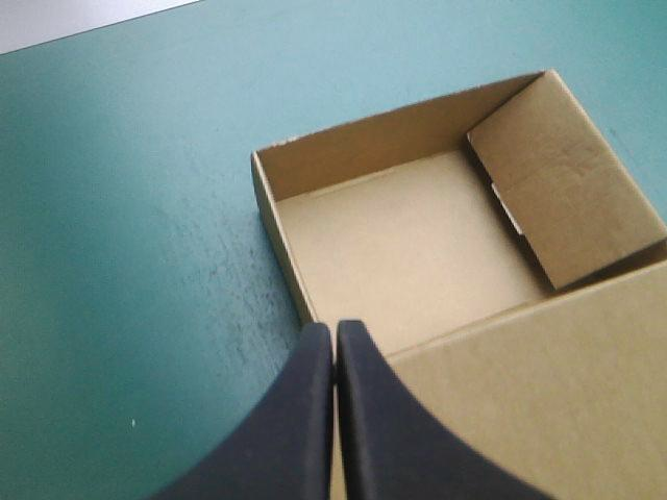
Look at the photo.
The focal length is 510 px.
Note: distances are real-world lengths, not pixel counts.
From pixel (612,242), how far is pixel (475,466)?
My estimate is 40.8 cm.
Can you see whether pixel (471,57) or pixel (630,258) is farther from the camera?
That would be pixel (471,57).
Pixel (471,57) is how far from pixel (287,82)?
~22.1 cm
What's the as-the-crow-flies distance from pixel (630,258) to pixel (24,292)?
51.1 cm
